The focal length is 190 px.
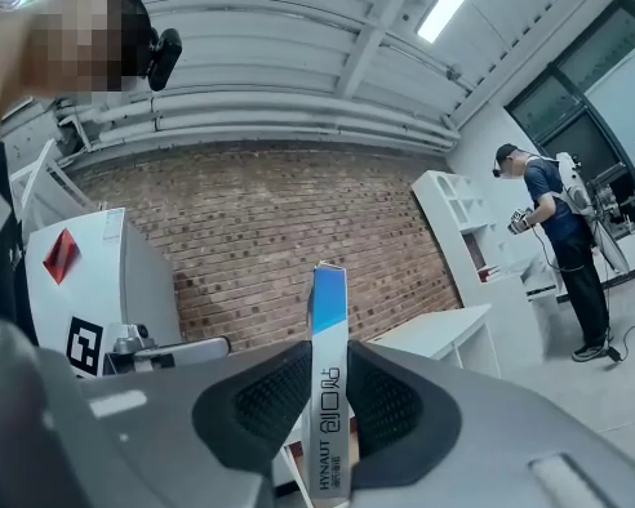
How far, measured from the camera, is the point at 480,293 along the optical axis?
133.5 cm

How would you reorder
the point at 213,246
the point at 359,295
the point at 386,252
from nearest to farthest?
the point at 213,246, the point at 359,295, the point at 386,252

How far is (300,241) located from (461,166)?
8.642 feet

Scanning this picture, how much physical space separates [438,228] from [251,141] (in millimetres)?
1905

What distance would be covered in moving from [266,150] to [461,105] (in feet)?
9.079

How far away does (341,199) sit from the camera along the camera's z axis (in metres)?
1.582

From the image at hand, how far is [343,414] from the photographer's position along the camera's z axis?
0.098m

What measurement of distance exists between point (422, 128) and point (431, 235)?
1297 millimetres

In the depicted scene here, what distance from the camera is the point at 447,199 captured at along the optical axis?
1.548 meters

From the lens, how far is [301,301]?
1.207 metres

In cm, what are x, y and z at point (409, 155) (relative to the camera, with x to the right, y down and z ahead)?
(119.1, -129.0, 220.5)

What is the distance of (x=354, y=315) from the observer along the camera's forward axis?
4.165ft

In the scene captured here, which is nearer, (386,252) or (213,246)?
(213,246)

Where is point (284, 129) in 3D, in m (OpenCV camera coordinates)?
(-0.294, -1.060, 1.488)

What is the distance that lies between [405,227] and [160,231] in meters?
1.941

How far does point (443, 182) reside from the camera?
1663 mm

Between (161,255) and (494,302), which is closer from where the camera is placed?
(161,255)

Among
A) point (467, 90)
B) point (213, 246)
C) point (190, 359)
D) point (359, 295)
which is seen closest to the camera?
point (190, 359)

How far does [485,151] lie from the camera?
185.3 centimetres

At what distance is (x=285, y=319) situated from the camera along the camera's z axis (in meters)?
1.142

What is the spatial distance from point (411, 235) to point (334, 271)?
5.842 feet

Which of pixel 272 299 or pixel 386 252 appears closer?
pixel 272 299

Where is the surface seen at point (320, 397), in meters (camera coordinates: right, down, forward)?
(0.001, 0.084, 0.100)
